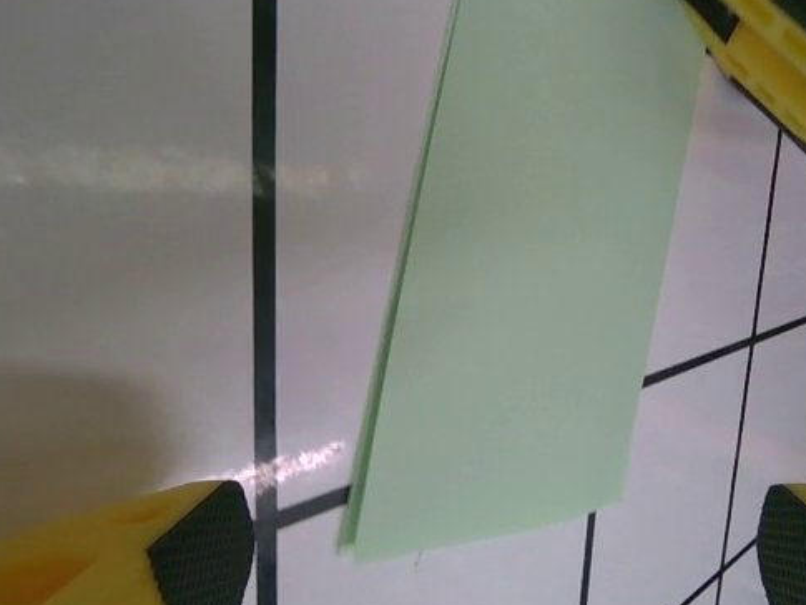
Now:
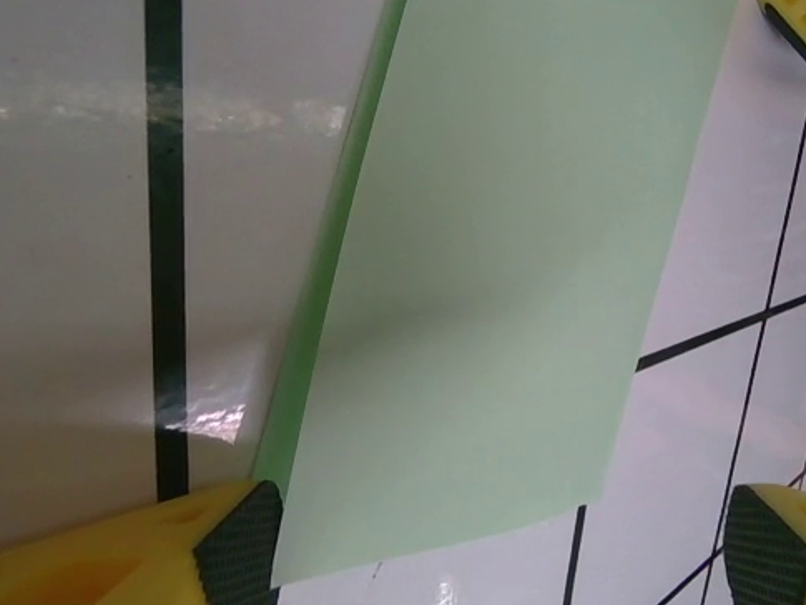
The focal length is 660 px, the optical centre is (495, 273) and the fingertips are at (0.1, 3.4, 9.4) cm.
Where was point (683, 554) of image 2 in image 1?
[693, 566]
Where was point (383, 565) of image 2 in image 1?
[423, 555]
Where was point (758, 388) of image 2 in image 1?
[751, 411]
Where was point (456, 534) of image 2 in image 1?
[483, 534]
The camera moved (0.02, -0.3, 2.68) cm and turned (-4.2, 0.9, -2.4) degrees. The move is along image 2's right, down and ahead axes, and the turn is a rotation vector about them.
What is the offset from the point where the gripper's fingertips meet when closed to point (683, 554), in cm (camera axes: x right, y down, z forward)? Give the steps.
In image 1: (693, 566)
Lens distortion: small
With the camera's turn undone = (693, 566) rotated by (4.2, -0.9, 2.4) degrees = (665, 516)
Parallax in y = 516 − 554 = -38 px
Pixels from centre = 516 − 273 = 243 px
Depth = (focal length × move down − pixels from centre × move ahead) ÷ parallax = (660 × (-0.3) − 243 × 2.68) ÷ (-38) = (-198 − 651.24) ÷ (-38) = -849.24 ÷ (-38) = 22.3 cm
Right of the camera = (x − centre x) × depth ÷ focal length = (683 − 495) × 22.3 ÷ 660 = 6.4 cm
Down from the camera = (y − centre y) × depth ÷ focal length = (554 − 273) × 22.3 ÷ 660 = 9.5 cm
From the fingertips = (right, down, depth) − fingertips = (6.4, 9.5, 22.3) − (0.1, 3.4, 9.4) = (6.3, 6.1, 12.9) cm
If I closed now, would that point be between the fingertips? no
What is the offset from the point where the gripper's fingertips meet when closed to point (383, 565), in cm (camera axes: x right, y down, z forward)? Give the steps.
In image 1: (423, 555)
Lens distortion: small
With the camera's turn undone = (423, 555) rotated by (4.2, -0.9, 2.4) degrees = (404, 497)
Parallax in y = 497 − 565 = -68 px
Pixels from centre = 497 − 273 = 224 px
Depth = (focal length × move down − pixels from centre × move ahead) ÷ parallax = (660 × (-0.3) − 224 × 2.68) ÷ (-68) = (-198 − 600.32) ÷ (-68) = -798.32 ÷ (-68) = 11.7 cm
Right of the camera = (x − centre x) × depth ÷ focal length = (383 − 495) × 11.7 ÷ 660 = -2.0 cm
Down from the camera = (y − centre y) × depth ÷ focal length = (565 − 273) × 11.7 ÷ 660 = 5.2 cm
From the fingertips = (right, down, depth) − fingertips = (-2.0, 5.2, 11.7) − (0.1, 3.4, 9.4) = (-2.1, 1.8, 2.3) cm
If I closed now, would that point be between the fingertips? no
